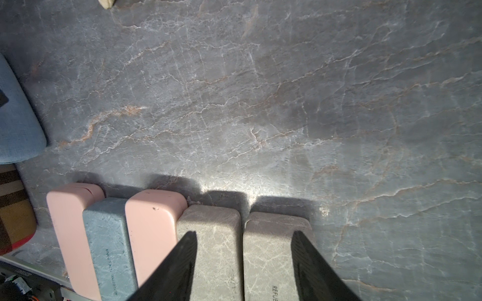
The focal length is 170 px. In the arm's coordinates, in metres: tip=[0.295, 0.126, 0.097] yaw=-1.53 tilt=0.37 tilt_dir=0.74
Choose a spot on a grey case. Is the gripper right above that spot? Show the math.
Grey case: at (215, 223)
Where the gripper would land: (262, 182)
Gap right in the image ≈ -0.042 m
Gap up in the image ≈ -0.032 m
Image right, in the arm's axes = (cos(yaw), sin(yaw)) = (cos(-1.53), sin(-1.53)) = (0.041, -0.999)
Image up, in the arm's axes = (-sin(yaw), cos(yaw)) = (0.999, 0.041)
Move = gap right · image right + gap up · image up = -0.042 · (0.041, -0.999) + (-0.032) · (0.999, 0.041) = (-0.034, 0.041) m
New position = tip + move = (0.295, 0.126) + (-0.034, 0.041) = (0.261, 0.167) m
Length of the move = √((-0.034)² + 0.041²) = 0.053 m
Lined up (within 0.02 m)? 0.053 ≥ 0.02, so no
